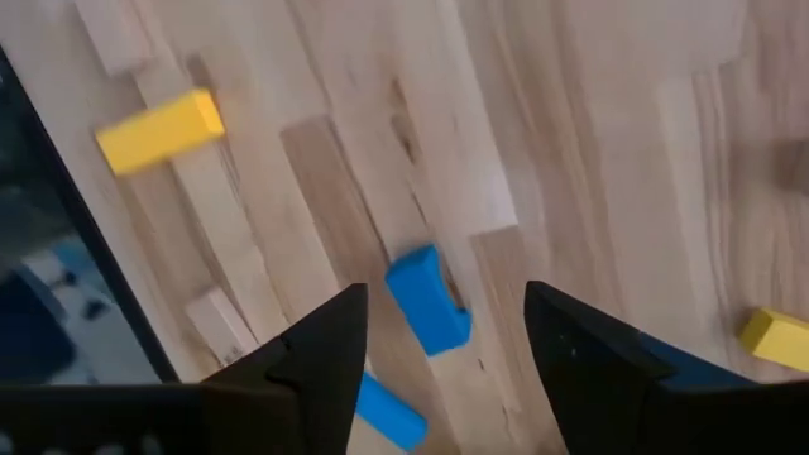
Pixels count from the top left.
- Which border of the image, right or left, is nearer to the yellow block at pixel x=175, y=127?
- left
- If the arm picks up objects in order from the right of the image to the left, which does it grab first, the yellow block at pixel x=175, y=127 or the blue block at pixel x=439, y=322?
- the blue block
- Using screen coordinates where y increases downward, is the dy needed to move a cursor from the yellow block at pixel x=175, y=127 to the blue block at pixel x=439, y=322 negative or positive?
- positive
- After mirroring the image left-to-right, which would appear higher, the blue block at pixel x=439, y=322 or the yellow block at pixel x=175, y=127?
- the yellow block
